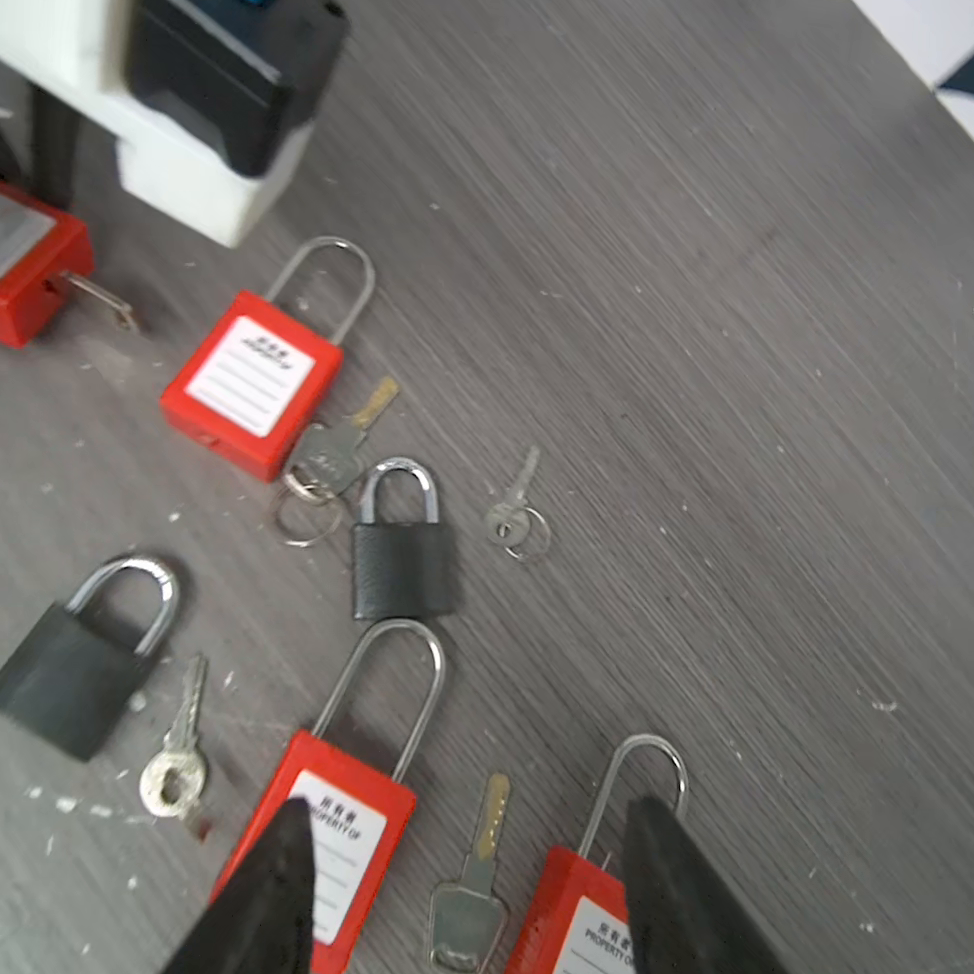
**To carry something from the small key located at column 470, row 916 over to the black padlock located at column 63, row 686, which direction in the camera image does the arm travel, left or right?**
Left.

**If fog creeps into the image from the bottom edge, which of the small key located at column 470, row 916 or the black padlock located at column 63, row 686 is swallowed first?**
The small key.

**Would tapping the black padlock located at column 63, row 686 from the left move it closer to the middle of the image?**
Yes.

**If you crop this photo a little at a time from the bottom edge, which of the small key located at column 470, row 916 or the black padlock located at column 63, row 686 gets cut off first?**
The small key.

